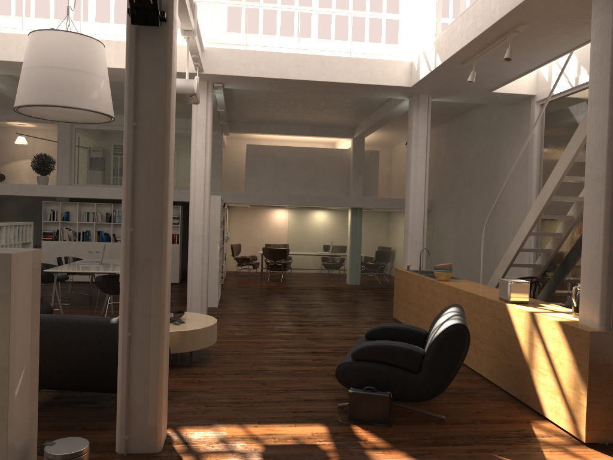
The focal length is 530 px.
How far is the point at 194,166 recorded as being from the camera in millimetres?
11110

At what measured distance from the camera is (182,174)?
17471 mm

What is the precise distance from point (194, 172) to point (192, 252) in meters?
1.68

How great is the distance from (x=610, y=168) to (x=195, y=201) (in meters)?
7.84

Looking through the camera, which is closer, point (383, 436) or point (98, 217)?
point (383, 436)

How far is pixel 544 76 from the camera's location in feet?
35.9

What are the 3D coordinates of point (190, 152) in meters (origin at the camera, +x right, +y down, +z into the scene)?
(-3.83, -2.55, 17.48)

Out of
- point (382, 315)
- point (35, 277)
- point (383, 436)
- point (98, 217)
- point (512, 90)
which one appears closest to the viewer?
point (35, 277)

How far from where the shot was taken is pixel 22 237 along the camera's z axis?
1327 cm

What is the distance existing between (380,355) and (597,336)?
2229mm

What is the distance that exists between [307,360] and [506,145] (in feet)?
24.6

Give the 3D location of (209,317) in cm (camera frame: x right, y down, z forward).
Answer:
(-156, 141, 855)

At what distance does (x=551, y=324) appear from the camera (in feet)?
19.8

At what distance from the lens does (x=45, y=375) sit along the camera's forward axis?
5595mm

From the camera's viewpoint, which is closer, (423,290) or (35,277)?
(35,277)

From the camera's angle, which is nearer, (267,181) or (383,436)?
(383,436)

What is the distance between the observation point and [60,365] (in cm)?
550

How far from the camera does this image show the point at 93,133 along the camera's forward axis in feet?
56.0

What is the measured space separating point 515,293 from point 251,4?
8333 mm

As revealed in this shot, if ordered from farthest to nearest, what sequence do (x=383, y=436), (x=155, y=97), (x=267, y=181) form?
(x=267, y=181)
(x=383, y=436)
(x=155, y=97)

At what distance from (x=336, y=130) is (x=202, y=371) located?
11873 millimetres

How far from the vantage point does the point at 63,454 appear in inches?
150

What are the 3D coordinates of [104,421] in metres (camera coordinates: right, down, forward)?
(-2.14, 2.03, 5.62)
